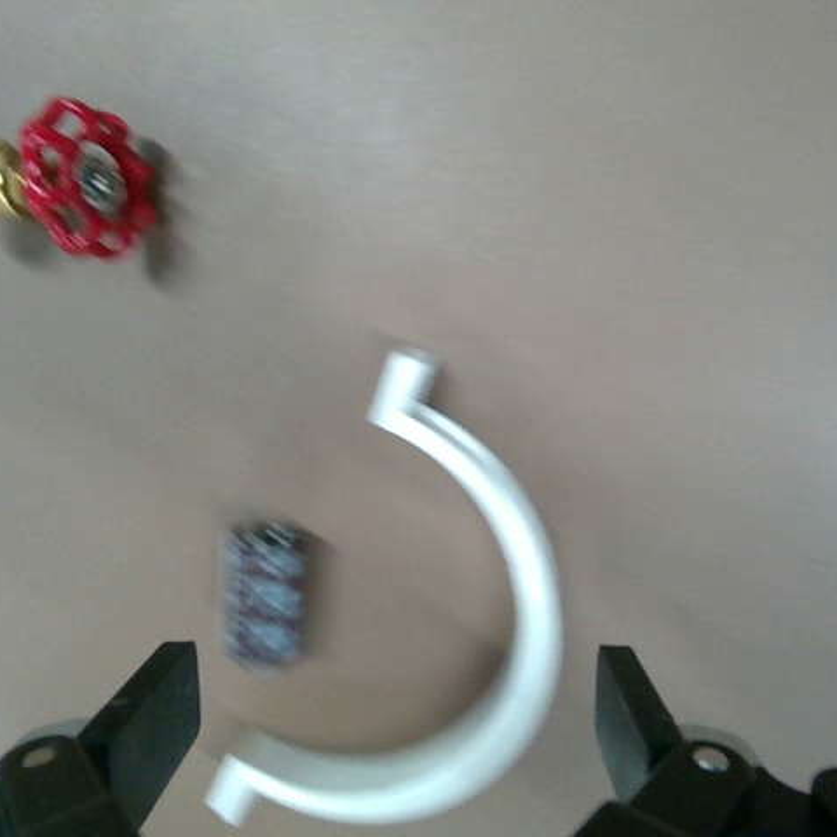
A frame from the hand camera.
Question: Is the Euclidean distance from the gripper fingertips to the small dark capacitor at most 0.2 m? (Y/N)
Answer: Y

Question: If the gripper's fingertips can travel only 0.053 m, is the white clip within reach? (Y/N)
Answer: N

